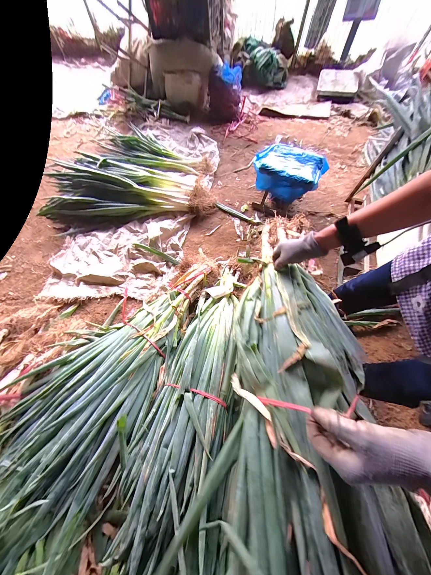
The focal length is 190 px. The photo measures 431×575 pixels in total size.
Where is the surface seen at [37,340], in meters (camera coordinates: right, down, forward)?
(-0.742, 0.223, 0.794)

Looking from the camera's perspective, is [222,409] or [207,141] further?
[207,141]

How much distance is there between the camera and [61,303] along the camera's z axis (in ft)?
3.286

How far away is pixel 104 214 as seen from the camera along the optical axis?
4.052 feet

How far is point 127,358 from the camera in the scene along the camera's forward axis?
0.696 m

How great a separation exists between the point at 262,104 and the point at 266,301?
2.639m

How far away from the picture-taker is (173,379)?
0.636 meters

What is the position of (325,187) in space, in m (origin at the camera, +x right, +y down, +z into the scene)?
(0.791, -0.720, 1.365)

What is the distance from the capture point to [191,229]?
1.227 m

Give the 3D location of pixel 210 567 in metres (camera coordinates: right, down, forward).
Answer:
(-0.011, 0.654, 0.443)

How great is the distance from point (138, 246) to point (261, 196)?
897 mm

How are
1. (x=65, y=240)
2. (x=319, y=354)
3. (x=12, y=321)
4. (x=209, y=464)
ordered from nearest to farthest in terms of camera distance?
1. (x=319, y=354)
2. (x=209, y=464)
3. (x=12, y=321)
4. (x=65, y=240)

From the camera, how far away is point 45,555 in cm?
48.1

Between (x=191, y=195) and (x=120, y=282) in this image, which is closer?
(x=120, y=282)

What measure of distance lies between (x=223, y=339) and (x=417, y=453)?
20.97 inches

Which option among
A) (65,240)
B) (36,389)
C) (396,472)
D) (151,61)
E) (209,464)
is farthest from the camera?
(151,61)

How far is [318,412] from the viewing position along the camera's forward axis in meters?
0.257

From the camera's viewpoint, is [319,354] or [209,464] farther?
[209,464]

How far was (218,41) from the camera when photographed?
1.794 meters

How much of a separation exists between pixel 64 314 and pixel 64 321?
0.174 feet

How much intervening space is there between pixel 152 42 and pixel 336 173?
1.803 metres

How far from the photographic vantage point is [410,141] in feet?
2.566

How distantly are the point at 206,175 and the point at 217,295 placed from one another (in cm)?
101.7
